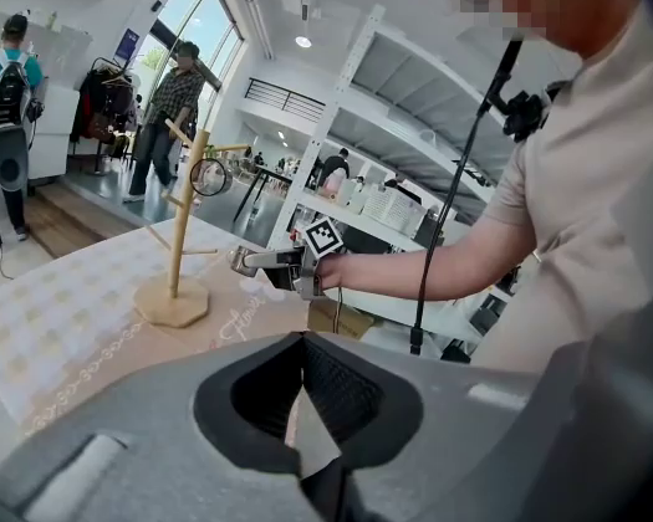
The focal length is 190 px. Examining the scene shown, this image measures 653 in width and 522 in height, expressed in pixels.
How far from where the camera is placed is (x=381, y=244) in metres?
1.59

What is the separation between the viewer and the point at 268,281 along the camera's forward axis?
57.1 centimetres

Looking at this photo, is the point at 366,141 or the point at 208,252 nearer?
the point at 208,252

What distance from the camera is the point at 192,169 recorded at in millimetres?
214

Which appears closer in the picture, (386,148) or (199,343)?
(199,343)

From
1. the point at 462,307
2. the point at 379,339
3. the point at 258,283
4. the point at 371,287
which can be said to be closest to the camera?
the point at 371,287

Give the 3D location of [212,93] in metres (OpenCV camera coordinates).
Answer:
(-3.290, -4.908, 3.663)

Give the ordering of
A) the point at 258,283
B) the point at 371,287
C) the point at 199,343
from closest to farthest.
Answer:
the point at 199,343 < the point at 371,287 < the point at 258,283

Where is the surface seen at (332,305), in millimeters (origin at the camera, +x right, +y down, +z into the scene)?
(40, 277, 1171)

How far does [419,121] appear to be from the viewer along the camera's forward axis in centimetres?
111.0

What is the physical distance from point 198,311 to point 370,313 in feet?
3.12

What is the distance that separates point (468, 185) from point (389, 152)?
0.46 m

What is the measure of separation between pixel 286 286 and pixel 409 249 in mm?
693

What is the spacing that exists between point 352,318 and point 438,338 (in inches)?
53.91

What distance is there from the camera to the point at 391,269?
371mm

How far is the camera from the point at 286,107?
4971 mm

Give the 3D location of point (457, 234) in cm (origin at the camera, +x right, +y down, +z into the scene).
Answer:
(83.4, -15.4, 108.0)

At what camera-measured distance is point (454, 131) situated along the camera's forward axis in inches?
39.98

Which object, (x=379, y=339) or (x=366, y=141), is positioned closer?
(x=366, y=141)

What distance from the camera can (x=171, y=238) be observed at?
1.635 feet

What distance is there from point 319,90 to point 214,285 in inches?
274.75

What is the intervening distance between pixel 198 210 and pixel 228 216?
40.6cm

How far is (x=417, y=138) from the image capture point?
648 millimetres
